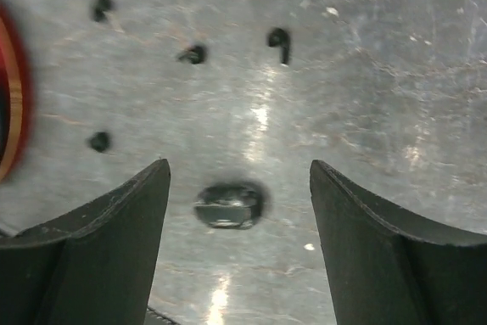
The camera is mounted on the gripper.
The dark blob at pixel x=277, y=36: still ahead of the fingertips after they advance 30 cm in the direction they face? No
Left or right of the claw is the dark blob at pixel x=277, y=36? right
